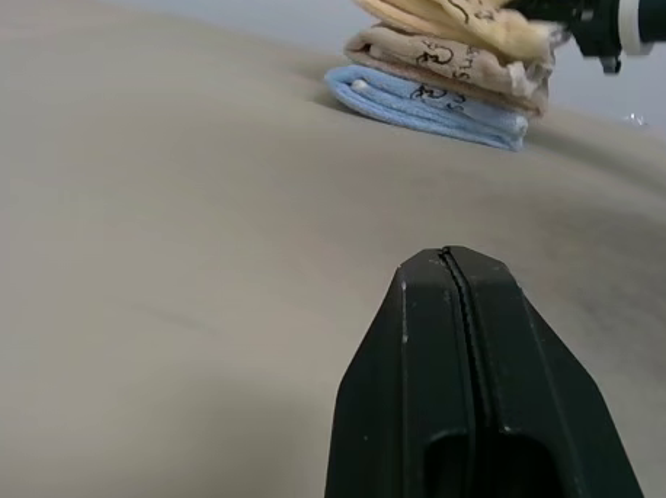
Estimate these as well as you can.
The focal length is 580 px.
nearest pick (the spot at [294, 172], the spot at [464, 366]): The spot at [464, 366].
lens-to-spot at [522, 205] distance: 325 mm.
the spot at [143, 137] z-depth: 308 mm.
the spot at [358, 366] vs the spot at [637, 247] nearer: The spot at [358, 366].
the spot at [358, 366]–the spot at [522, 205] distance: 280 mm.
